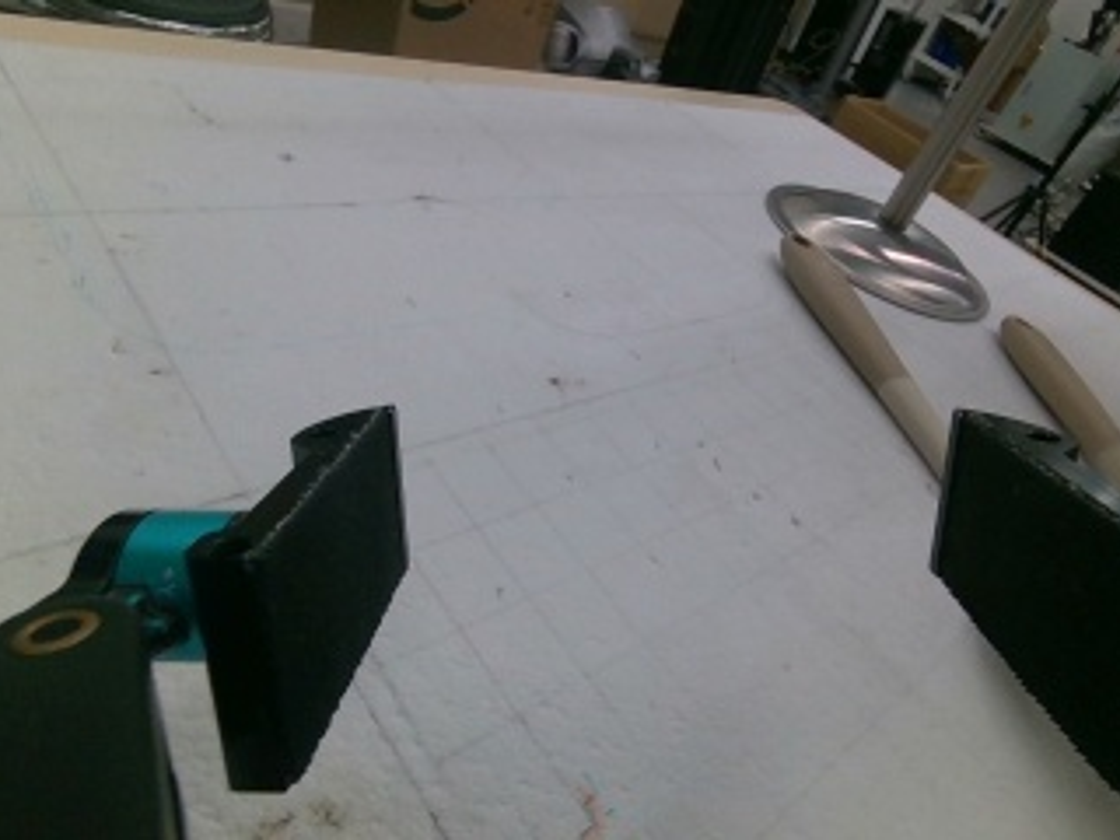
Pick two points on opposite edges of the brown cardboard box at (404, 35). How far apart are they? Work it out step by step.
Physical size ~ 57.5 cm
Endpoints: (313, 35), (547, 35)
Apparent size = 547 - 313 = 234 px
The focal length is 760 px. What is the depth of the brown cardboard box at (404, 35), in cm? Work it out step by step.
Depth = focal length * physical size / apparent size = 760 * 57.5 / 234 = 186.8 cm
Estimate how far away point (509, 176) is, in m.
0.365
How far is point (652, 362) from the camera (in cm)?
28.3
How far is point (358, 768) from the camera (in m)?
0.142
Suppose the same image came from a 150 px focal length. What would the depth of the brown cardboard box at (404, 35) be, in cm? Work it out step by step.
Depth = focal length * physical size / apparent size = 150 * 57.5 / 234 = 36.9 cm
